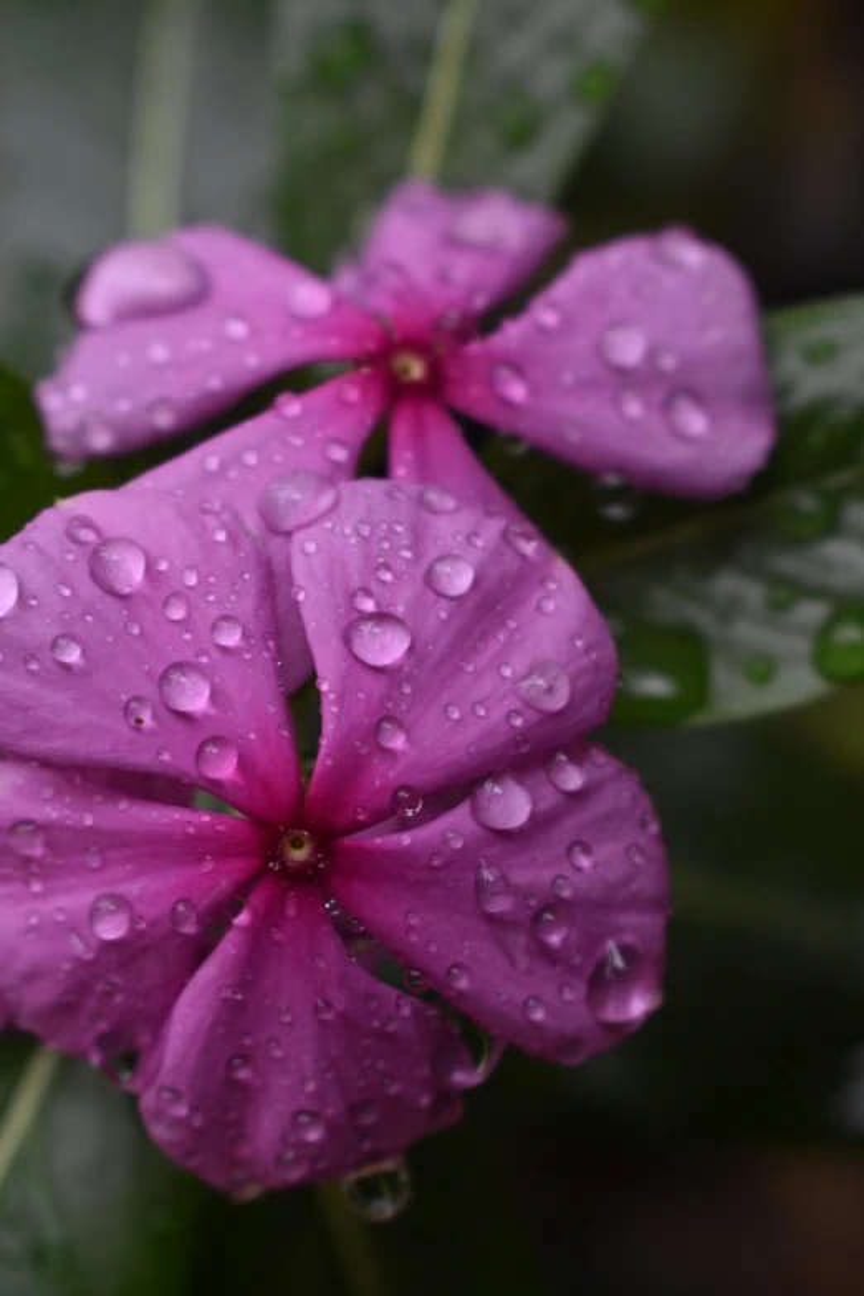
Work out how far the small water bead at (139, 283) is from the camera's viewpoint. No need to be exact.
128 mm
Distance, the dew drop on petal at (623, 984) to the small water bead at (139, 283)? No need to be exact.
55 mm
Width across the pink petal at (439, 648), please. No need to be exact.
16 mm
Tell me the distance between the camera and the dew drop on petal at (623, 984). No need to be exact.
105 mm
